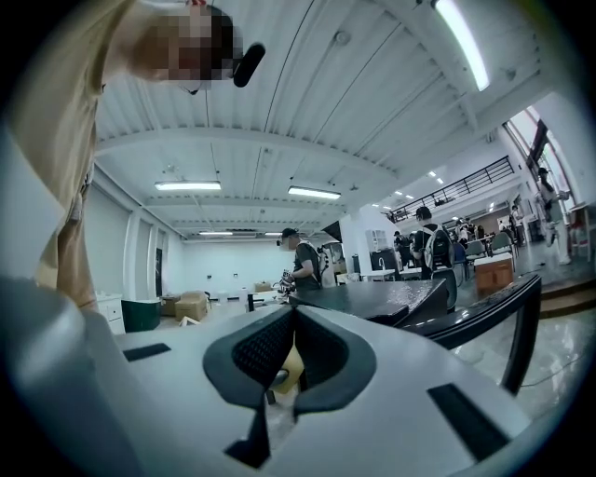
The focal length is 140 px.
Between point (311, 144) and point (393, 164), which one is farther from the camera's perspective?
point (393, 164)

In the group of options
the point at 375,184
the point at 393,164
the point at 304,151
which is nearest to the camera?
the point at 304,151

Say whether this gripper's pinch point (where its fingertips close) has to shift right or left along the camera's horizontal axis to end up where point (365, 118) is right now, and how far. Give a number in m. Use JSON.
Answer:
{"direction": "right", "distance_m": 0.915}

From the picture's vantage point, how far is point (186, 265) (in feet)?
15.022

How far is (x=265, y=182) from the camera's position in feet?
9.137

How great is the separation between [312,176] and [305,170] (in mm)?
241

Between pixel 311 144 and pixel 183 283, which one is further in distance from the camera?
pixel 183 283

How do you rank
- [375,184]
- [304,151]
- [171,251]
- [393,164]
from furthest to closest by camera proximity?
[171,251] → [375,184] → [393,164] → [304,151]

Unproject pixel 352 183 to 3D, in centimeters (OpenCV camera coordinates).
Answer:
(127.2, -119.6, 306.2)

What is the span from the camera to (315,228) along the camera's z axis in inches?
194.58

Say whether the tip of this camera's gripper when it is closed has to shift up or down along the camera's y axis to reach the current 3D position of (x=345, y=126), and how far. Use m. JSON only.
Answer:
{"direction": "up", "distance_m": 1.563}

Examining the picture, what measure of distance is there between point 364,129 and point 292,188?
60.52 inches

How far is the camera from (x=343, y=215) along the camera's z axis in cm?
420.3

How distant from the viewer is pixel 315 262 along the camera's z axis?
137.5 cm

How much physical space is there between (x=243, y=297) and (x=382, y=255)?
508.2 cm

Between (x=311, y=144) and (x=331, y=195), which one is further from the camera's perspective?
(x=331, y=195)

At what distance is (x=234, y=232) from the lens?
16.213 feet

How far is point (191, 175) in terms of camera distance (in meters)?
2.205

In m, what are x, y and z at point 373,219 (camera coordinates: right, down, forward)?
(2.449, -0.516, 4.215)

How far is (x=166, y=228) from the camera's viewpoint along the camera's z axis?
12.667 ft

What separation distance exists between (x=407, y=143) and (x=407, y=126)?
0.428 metres

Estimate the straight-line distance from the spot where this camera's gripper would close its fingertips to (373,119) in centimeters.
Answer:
236.6

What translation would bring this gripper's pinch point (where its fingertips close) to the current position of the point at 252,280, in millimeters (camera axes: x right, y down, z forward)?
(-1714, 1692, 5040)

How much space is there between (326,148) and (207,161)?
1.954 metres

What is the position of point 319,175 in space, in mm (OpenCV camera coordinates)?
(449, -1213, 2722)

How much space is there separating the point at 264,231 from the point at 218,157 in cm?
331.0

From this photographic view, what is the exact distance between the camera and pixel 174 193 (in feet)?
8.660
